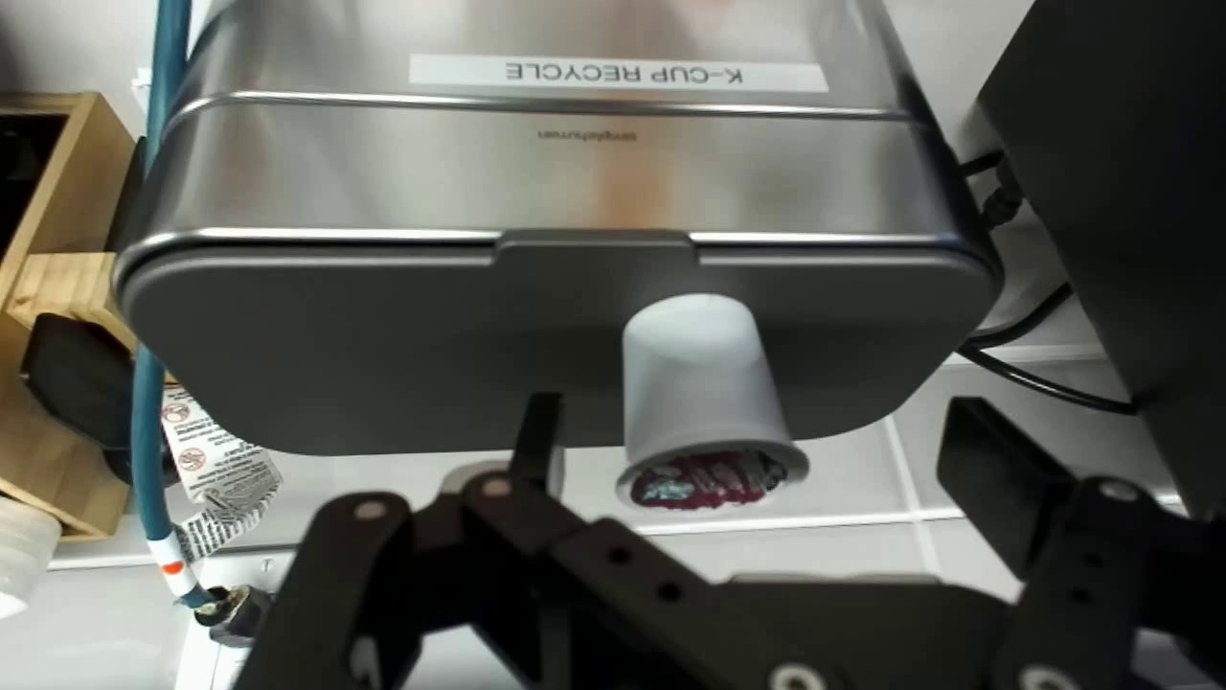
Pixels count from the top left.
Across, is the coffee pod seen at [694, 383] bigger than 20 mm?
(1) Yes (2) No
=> 1
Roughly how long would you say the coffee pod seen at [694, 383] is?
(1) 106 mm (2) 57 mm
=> 2
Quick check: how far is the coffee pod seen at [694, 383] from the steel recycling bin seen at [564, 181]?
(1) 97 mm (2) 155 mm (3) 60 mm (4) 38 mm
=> 3
